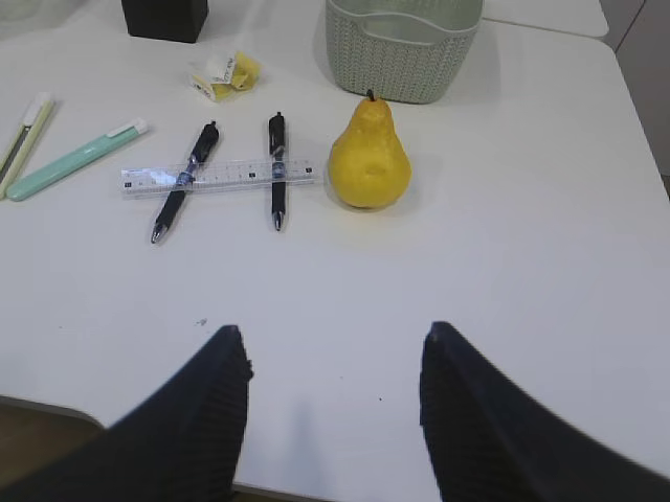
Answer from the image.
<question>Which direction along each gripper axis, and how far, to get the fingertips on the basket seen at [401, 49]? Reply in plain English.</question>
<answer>Estimate: 7.3 cm to the right, 2.9 cm up and 41.1 cm forward.</answer>
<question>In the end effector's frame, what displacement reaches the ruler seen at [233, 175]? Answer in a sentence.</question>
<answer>Using the gripper's own axes, the move from the fingertips to the ruler seen at [233, 175] is 7.8 cm to the left, 6.5 cm down and 32.5 cm forward.</answer>
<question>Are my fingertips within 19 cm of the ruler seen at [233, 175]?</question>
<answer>no</answer>
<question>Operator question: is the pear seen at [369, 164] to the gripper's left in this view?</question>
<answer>no</answer>
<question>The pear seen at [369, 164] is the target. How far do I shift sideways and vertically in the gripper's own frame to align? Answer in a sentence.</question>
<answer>The in-plane displacement from the gripper axis to the pear seen at [369, 164] amounts to 3.4 cm to the right and 4.6 cm down.</answer>
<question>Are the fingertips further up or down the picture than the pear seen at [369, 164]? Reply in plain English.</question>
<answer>The fingertips are further down in the picture.</answer>
